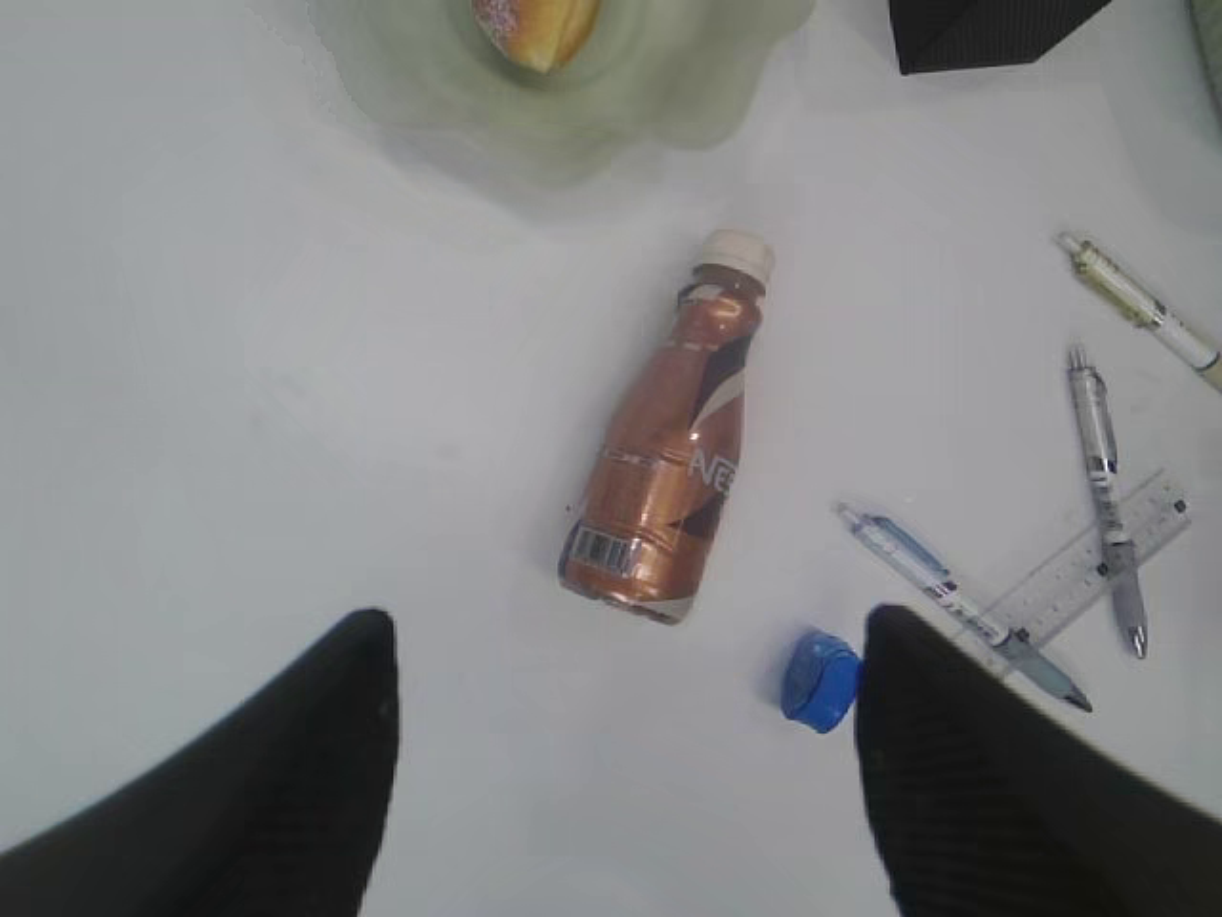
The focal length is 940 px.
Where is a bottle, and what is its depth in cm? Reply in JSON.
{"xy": [667, 461], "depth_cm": 36.5}
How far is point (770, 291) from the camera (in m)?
0.434
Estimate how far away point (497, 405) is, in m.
0.414
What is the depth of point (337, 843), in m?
0.097
